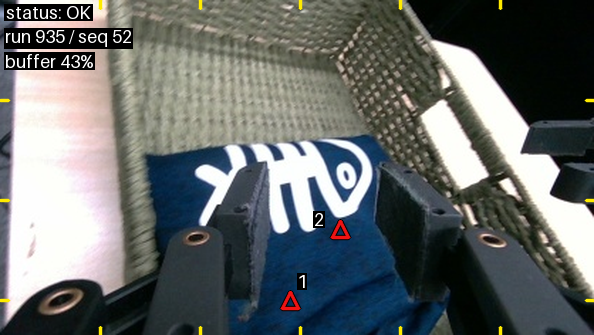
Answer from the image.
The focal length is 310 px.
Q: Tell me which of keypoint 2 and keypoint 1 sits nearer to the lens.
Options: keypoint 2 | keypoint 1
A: keypoint 1
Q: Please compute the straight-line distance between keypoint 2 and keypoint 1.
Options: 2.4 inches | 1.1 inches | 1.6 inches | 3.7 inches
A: 2.4 inches
